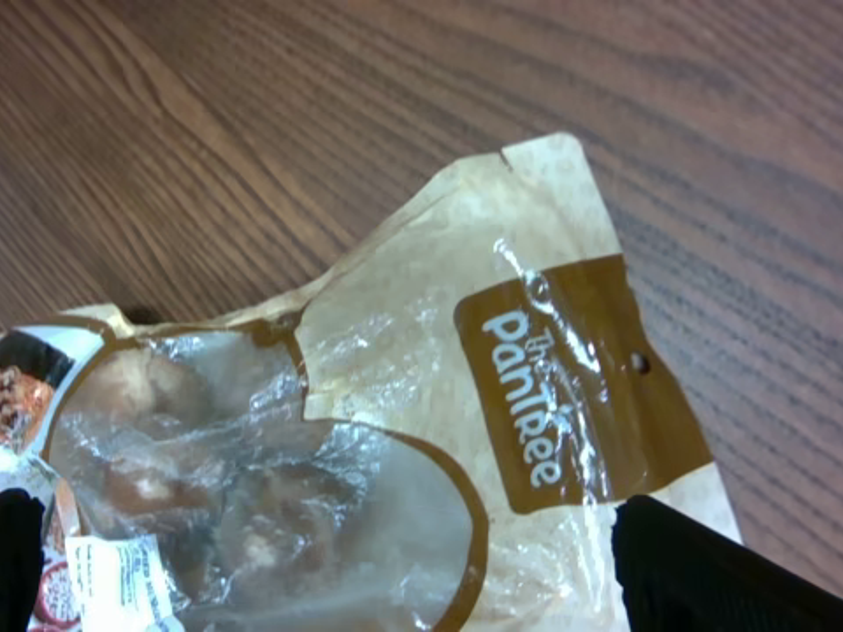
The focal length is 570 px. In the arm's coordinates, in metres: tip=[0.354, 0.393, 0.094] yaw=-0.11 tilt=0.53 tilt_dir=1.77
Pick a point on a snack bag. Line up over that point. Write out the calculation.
Snack bag: at (350, 457)
Going straight down, the gripper lands at: (386, 452)
Error right in the picture ≈ -0.010 m
Error up in the picture ≈ -0.002 m
Picture right, in the arm's axes = (cos(yaw), sin(yaw)) = (cos(-0.11), sin(-0.11)) = (0.994, -0.110)
Picture up, in the arm's axes = (-sin(yaw), cos(yaw)) = (0.110, 0.994)
Move = error right * picture right + error up * picture up = -0.010 * (0.994, -0.110) + (-0.002) * (0.110, 0.994) = (-0.010, -0.001) m
Target = tip + move = (0.354, 0.393) + (-0.010, -0.001) = (0.344, 0.392) m
Length of the move = sqrt((-0.010)^2 + (-0.001)^2) = 0.010 m
Lined up already (within 0.02 m)? 0.010 < 0.02, so yes
